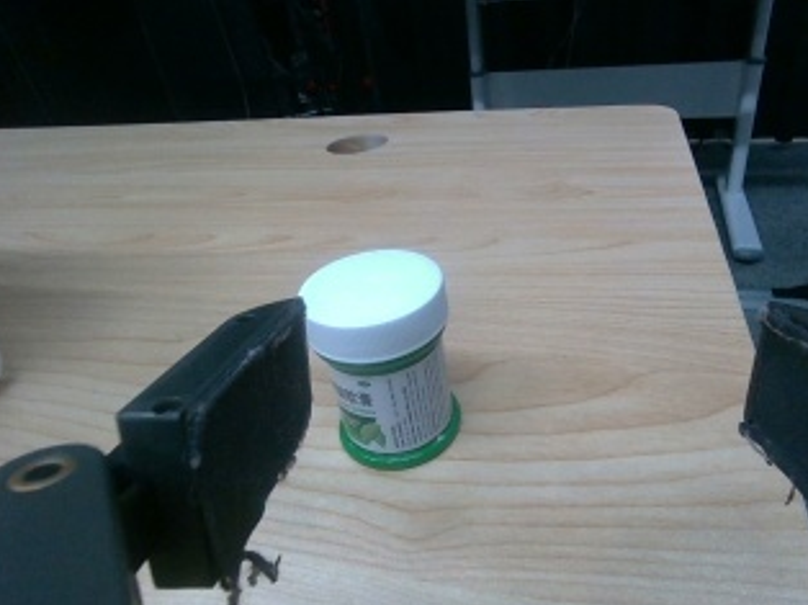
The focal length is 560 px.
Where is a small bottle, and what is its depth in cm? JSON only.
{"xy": [371, 297], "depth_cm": 15.1}
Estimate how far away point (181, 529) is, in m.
0.064
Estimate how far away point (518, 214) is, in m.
0.314
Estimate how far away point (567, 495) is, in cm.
15.6
